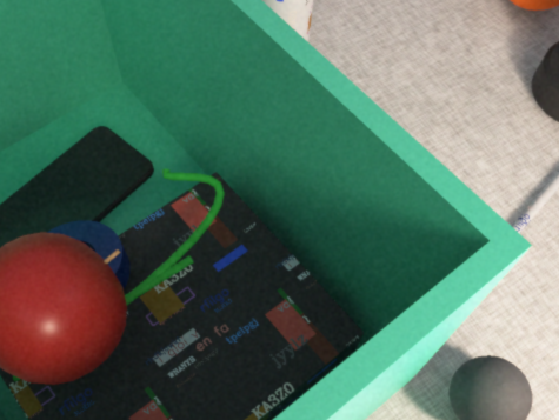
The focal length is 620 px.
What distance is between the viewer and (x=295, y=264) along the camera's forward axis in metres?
0.431

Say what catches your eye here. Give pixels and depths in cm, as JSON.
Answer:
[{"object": "ball", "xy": [491, 395], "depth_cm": 40.1}, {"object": "box", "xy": [188, 362], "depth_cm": 39.2}, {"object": "phone", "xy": [68, 190], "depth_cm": 51.4}]

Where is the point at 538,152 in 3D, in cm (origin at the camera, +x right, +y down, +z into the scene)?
(23.1, -5.0, 56.6)

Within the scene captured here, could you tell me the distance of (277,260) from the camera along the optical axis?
1.416 ft

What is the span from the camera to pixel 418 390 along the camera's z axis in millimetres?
453

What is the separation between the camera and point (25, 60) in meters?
0.493

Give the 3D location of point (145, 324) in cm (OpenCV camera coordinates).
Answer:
(-8.9, 7.6, 40.4)

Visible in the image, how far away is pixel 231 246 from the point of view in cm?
43.6

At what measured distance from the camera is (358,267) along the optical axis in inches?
15.42

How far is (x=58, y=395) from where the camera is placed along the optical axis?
0.378 metres

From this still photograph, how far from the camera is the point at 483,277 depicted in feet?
0.849
